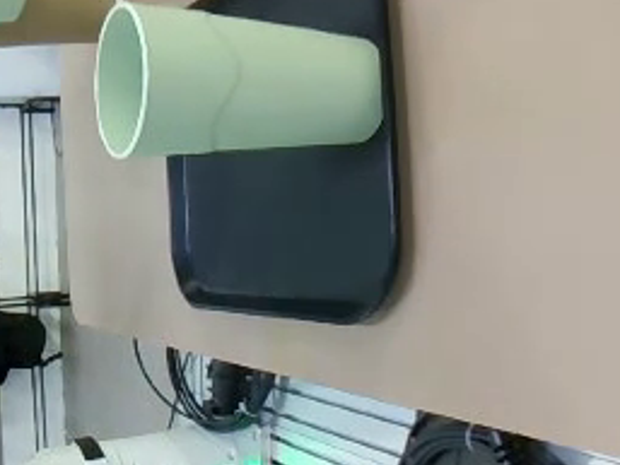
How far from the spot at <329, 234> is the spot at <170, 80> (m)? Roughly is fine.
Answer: About 0.19 m.
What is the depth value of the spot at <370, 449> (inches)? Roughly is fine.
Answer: Maybe 32 in.
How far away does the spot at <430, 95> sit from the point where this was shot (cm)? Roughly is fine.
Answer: About 49 cm from the camera.
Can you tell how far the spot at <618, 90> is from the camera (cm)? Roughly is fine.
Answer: Close to 38 cm.
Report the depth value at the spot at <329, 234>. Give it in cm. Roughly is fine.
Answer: Estimated at 59 cm.
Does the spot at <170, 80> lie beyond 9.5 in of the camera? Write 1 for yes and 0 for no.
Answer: 1
